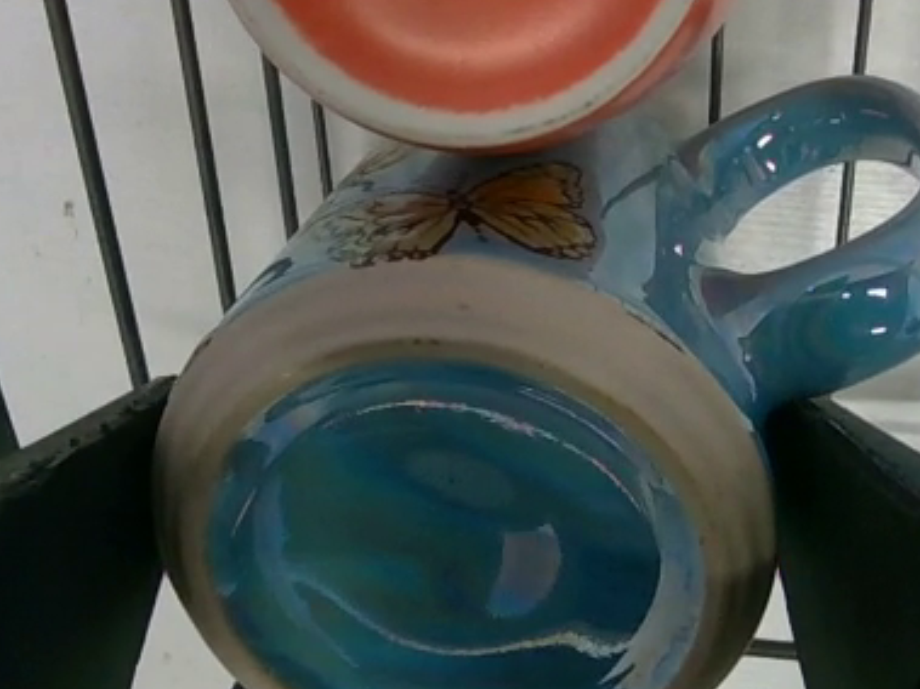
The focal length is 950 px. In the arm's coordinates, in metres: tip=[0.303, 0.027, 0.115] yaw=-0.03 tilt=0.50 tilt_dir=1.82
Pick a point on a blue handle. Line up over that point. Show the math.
Blue handle: pixel (831, 321)
Spot straight below the gripper: (468, 437)
Offset right in the image ≈ 0.049 m
Offset up in the image ≈ 0.029 m
Image right, in the arm's axes = (cos(yaw), sin(yaw)) = (cos(-0.03), sin(-0.03)) = (1.000, -0.030)
Image up, in the arm's axes = (-sin(yaw), cos(yaw)) = (0.030, 1.000)
Move = offset right × image right + offset up × image up = 0.049 × (1.000, -0.030) + 0.029 × (0.030, 1.000) = (0.050, 0.028) m
Goal = tip + move = (0.303, 0.027) + (0.050, 0.028) = (0.353, 0.055) m
Length of the move = √(0.050² + 0.028²) = 0.057 m
Lined up to begin with (within 0.02 m)? 0.057 ≥ 0.02, so no
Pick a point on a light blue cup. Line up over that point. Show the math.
Light blue cup: pixel (464, 474)
Spot straight below the gripper: (468, 437)
Offset right in the image ≈ 0.006 m
Offset up in the image ≈ 0.017 m, after correcting for the viewing angle (in raw pixels, the point is below the landing spot)
Image right, in the arm's axes = (cos(yaw), sin(yaw)) = (cos(-0.03), sin(-0.03)) = (1.000, -0.030)
Image up, in the arm's axes = (-sin(yaw), cos(yaw)) = (0.030, 1.000)
Move = offset right × image right + offset up × image up = 0.006 × (1.000, -0.030) + 0.017 × (0.030, 1.000) = (0.007, 0.017) m
Goal = tip + move = (0.303, 0.027) + (0.007, 0.017) = (0.310, 0.044) m
Length of the move = √(0.007² + 0.017²) = 0.018 m
Lined up to begin with (within 0.02 m)? 0.018 < 0.02, so yes
